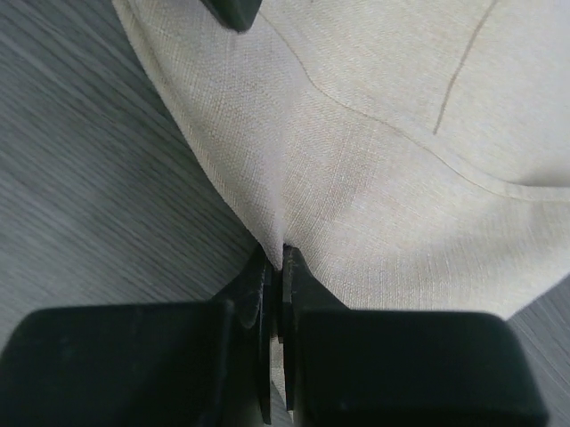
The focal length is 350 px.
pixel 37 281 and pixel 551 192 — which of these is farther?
pixel 551 192

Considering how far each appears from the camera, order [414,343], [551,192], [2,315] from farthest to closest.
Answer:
[551,192], [2,315], [414,343]

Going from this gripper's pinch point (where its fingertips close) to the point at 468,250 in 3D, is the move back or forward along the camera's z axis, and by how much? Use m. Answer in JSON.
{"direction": "forward", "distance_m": 0.035}

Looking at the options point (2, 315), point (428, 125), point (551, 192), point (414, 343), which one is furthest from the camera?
point (551, 192)

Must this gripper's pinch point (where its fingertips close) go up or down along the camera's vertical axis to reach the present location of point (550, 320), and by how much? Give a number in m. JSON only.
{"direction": "down", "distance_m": 0.059}

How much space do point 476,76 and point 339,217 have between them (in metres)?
0.115

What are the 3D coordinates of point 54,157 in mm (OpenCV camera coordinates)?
(-80, -19, 119)

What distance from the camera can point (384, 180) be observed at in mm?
165

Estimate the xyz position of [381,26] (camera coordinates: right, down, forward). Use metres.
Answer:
(0.044, -0.087, 0.161)

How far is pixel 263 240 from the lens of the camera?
0.134 metres

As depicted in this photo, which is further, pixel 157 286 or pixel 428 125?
pixel 428 125

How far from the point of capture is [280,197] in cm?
14.3

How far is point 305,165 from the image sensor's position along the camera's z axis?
14.9 cm

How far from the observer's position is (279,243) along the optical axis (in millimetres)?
137

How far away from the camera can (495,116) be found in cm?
19.8

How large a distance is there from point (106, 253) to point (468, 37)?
8.00 inches

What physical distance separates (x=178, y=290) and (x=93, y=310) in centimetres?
11.0

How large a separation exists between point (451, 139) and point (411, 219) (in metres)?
0.051

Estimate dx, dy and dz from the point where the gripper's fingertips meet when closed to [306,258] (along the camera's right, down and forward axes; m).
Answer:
(0.012, 0.002, 0.003)

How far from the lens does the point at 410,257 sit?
17.4cm

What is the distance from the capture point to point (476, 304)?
17.6 cm

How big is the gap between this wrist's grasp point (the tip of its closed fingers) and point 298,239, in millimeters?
10

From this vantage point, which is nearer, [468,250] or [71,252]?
[71,252]

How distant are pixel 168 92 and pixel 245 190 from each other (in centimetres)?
4.4

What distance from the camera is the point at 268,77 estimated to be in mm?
134

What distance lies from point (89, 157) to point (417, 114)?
5.87 inches

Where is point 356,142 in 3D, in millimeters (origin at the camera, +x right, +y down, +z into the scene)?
(32, -32, 159)
